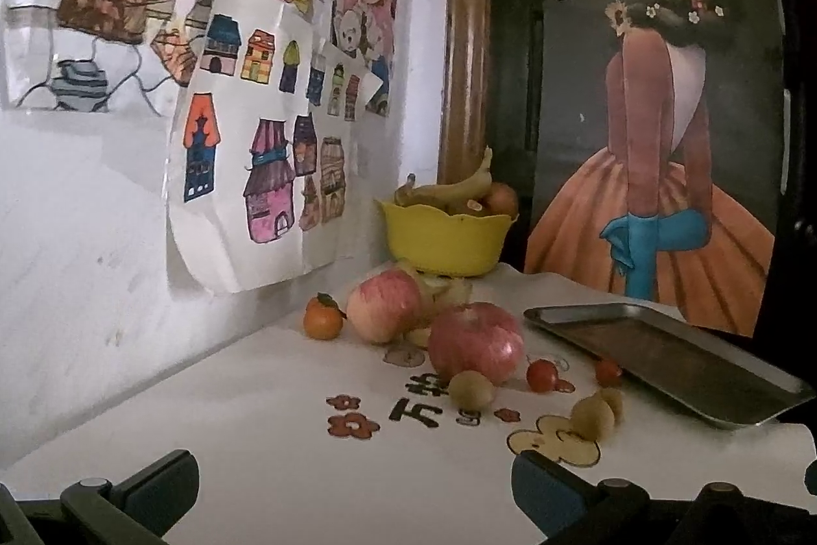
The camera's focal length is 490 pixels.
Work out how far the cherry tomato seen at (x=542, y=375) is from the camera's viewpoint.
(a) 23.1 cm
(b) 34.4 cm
(b)
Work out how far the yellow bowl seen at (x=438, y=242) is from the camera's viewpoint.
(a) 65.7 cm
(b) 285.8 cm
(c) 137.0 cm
(a)
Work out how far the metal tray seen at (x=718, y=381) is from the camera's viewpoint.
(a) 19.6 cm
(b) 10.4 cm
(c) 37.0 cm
(c)
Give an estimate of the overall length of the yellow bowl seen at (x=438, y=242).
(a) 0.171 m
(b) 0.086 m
(a)
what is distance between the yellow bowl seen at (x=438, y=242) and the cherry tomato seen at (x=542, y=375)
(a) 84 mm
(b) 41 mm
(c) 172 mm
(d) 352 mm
(d)
